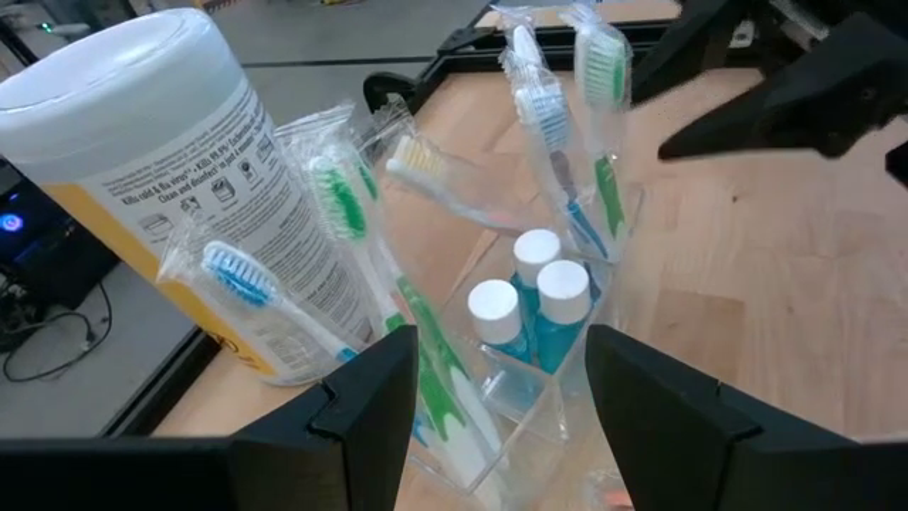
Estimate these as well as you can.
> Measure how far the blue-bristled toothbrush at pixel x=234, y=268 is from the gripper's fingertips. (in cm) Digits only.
10.3
